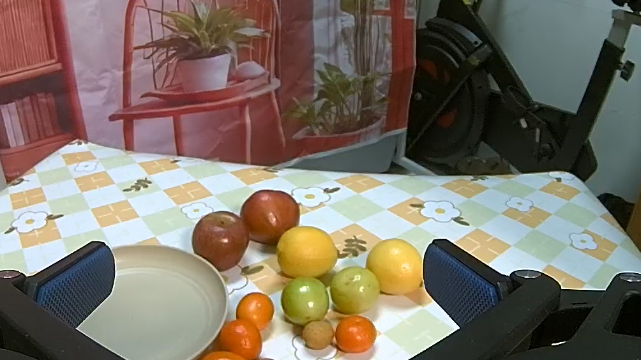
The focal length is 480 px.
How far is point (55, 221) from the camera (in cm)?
59.6
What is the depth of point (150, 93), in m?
1.104
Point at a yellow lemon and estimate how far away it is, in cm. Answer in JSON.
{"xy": [394, 260], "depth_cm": 44.4}
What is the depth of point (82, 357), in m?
0.062
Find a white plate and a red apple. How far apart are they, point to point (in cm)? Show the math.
White plate: pixel (164, 312), depth ≈ 44.2 cm
Red apple: pixel (221, 234), depth ≈ 48.3 cm
Difference in the image plane ≈ 9.1 cm
Depth difference = 48.3 − 44.2 = 4.1 cm
Straight-line distance = √(difference in the image plane² + depth difference²) = √(9.1² + 4.1²) = 10.0 cm
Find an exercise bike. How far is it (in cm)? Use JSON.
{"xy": [469, 96], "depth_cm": 142.7}
